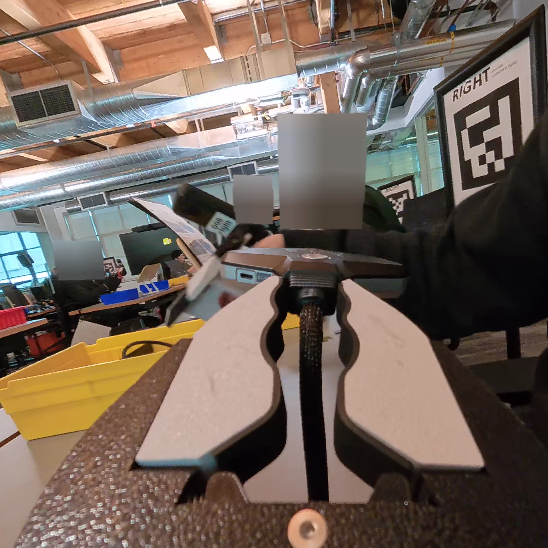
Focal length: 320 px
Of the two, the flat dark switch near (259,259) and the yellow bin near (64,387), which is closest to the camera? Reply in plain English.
The flat dark switch, by the look of it.
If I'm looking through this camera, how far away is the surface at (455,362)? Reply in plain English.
Approximately 3.1 in.
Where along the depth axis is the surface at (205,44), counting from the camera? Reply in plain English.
It's 146.6 in away.
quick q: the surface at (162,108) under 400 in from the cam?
Yes.
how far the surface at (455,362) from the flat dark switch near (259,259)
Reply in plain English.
It's about 4.4 in.
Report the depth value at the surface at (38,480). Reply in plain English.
About 15.7 in.
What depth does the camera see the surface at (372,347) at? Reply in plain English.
3.4 in from the camera.
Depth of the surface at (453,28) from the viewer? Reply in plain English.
Depth: 128.7 in.
